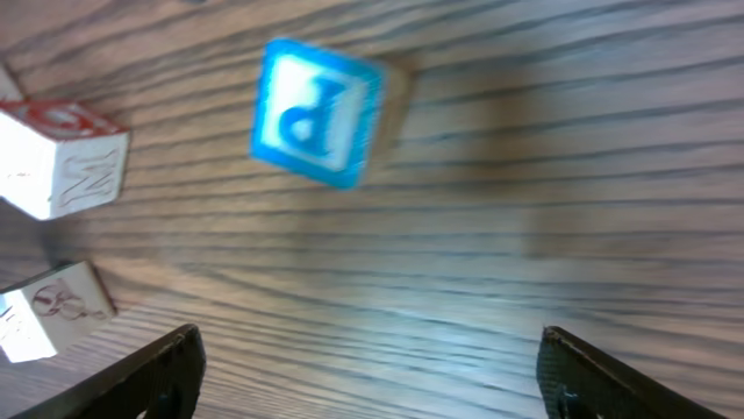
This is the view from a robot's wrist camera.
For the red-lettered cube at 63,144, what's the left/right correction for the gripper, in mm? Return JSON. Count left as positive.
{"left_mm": 99}

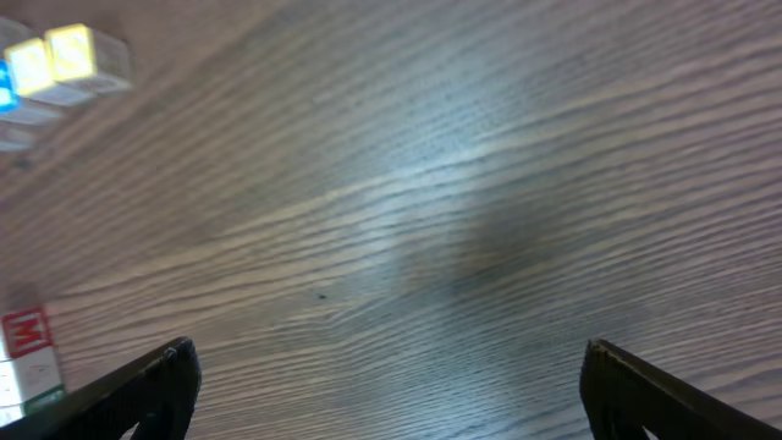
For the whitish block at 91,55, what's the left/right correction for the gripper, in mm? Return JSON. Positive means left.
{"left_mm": 182}

